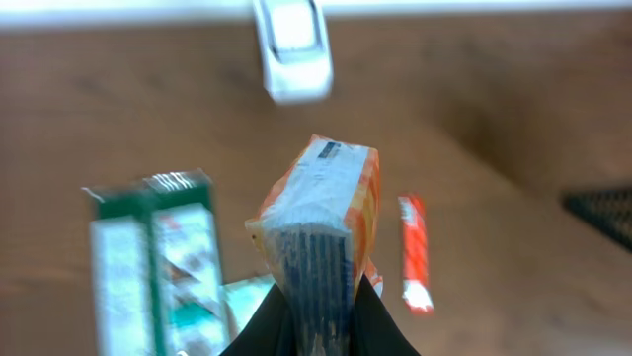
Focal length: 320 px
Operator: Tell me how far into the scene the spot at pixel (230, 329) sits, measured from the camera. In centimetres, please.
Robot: The depth is 37.9 centimetres.
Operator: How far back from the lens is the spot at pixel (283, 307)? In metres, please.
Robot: 0.073 metres.
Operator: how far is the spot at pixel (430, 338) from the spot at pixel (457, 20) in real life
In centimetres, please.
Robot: Around 54.9 centimetres.
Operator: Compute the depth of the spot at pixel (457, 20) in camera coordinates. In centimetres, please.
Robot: Close to 59.6 centimetres.
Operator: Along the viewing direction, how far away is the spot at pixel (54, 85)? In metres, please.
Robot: Maybe 0.424 metres.
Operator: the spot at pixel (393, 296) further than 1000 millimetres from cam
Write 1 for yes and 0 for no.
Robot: 0
